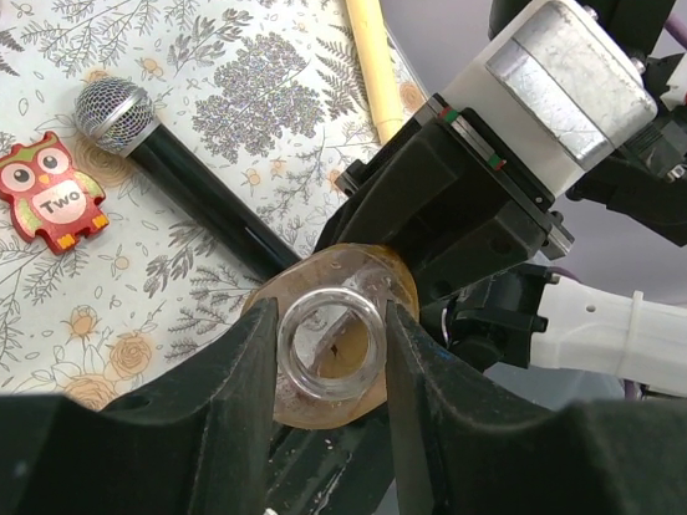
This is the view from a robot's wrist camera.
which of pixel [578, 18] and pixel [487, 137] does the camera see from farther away Pixel [487, 137].
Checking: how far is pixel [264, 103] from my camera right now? Approximately 44.3 cm.
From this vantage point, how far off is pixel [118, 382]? Approximately 32.6 cm.
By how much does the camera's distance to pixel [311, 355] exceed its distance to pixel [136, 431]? Approximately 11.0 cm.
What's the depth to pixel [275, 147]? Approximately 44.3 cm.
